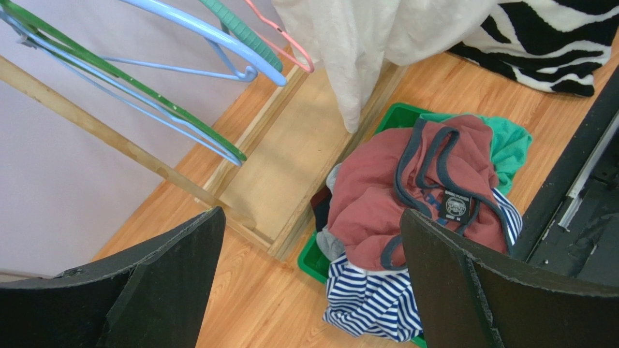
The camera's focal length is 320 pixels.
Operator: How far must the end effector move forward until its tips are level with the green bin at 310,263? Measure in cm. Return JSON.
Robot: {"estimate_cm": 15.3}
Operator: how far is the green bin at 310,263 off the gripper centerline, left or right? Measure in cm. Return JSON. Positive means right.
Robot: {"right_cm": -0.6}
